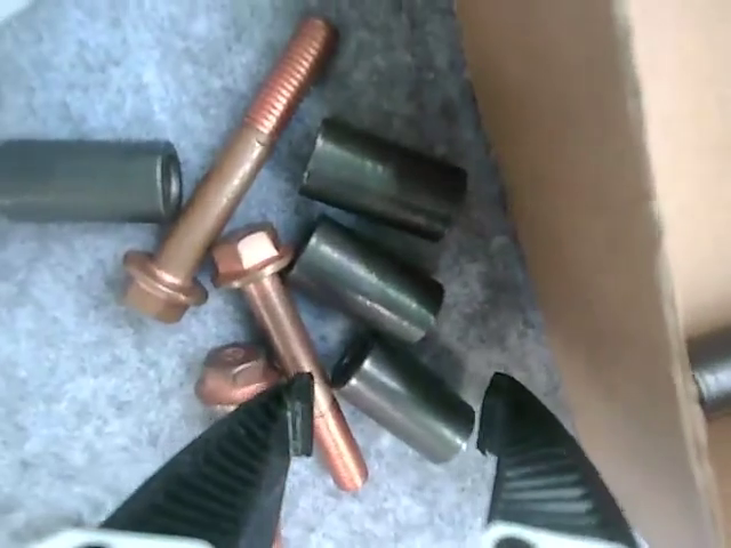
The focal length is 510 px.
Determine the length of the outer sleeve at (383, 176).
It comes to about 3.6 cm.
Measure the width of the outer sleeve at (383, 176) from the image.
Roughly 1.8 cm.
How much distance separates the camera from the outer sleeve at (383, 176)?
The camera is 11.6 cm from the outer sleeve at (383, 176).
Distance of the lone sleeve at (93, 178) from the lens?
Depth: 11.0 cm.
